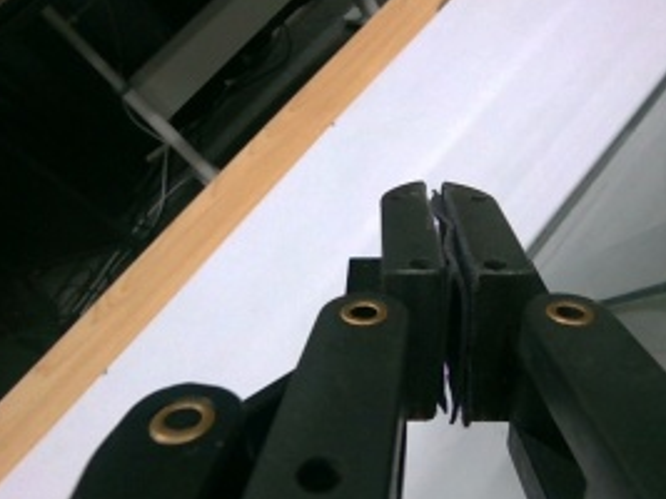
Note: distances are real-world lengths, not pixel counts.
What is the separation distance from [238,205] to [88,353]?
13.8cm

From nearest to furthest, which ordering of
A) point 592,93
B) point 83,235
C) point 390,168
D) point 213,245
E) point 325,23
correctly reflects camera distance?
point 592,93
point 390,168
point 213,245
point 83,235
point 325,23

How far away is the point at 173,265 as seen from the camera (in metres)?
0.39

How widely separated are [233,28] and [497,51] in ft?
4.81

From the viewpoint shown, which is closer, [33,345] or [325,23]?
[33,345]

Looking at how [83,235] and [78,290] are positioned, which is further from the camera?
[78,290]

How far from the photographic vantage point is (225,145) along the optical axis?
5.965 ft

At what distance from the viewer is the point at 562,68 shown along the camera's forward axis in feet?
0.90

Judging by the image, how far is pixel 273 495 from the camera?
0.05 m

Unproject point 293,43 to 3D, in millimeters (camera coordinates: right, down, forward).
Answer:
(-140, -754, 2014)

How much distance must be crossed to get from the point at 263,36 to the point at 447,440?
204.7cm

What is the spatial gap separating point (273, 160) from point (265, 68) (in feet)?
5.66

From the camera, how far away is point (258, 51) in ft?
6.71

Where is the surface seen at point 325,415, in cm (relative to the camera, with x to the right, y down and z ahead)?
(-0.1, 1.8, 5.9)

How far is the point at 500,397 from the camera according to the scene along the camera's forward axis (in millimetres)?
85

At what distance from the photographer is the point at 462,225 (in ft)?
0.31

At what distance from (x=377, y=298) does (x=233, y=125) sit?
1868 millimetres

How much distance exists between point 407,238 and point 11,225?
170.8 centimetres

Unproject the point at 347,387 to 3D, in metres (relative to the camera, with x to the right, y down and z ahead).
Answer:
(0.002, 0.016, 0.063)

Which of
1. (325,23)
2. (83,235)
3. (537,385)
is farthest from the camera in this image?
(325,23)

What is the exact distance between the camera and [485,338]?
82 mm

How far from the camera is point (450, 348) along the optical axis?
92mm

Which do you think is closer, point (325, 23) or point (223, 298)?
point (223, 298)
